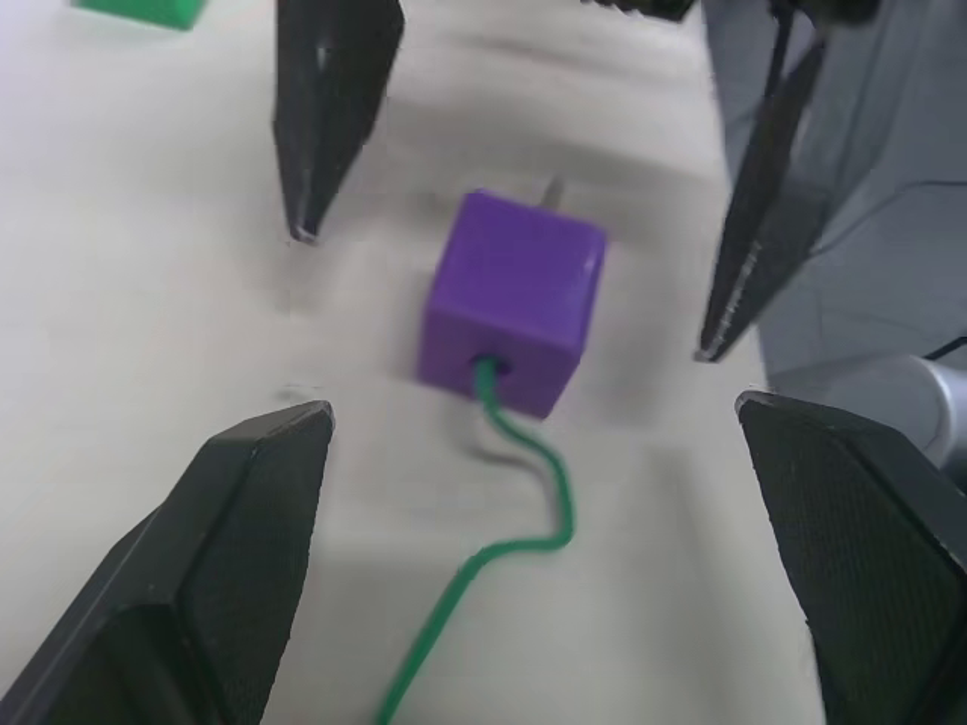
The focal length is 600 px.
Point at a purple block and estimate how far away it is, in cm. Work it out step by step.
Pixel: (517, 301)
Edges: (434, 280), (588, 329)
Size in the image = sqrt((588 - 434)**2 + (329 - 280)**2) = 162 px
Physical size ~ 2.8 cm
Distance from the camera = focal length * physical size / size in the image = 600 * 2.8 / 162 = 10.4 cm
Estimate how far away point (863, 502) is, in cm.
6.8
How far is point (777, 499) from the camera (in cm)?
8.9
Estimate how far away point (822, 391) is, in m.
0.32
